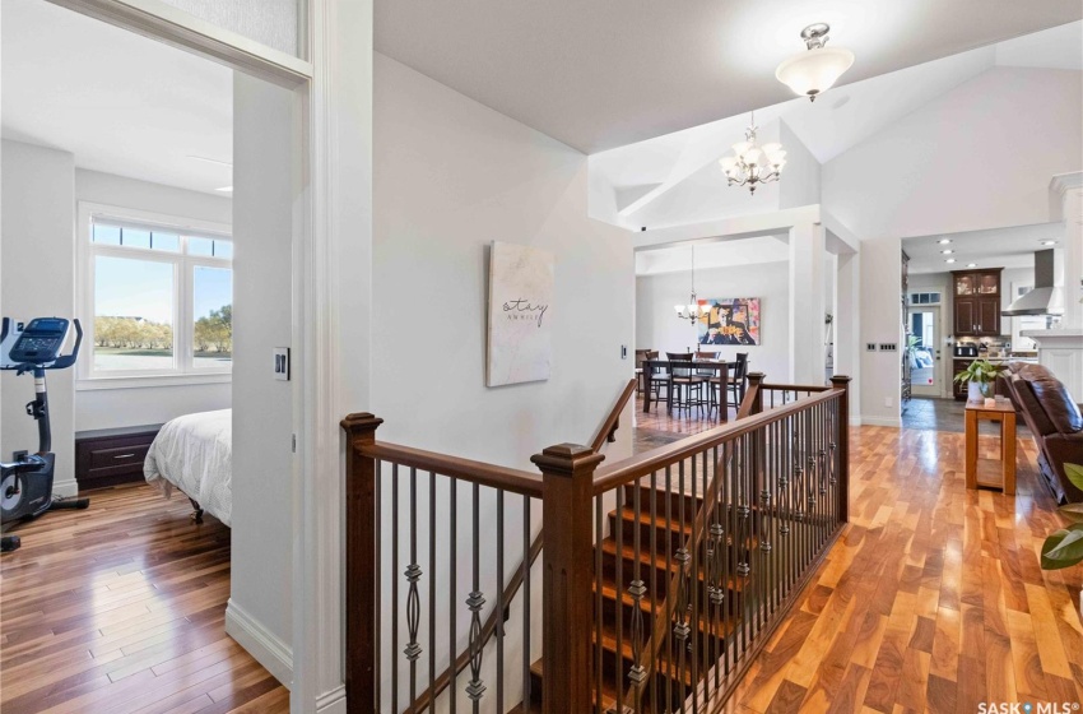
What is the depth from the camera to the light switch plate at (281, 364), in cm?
197.0
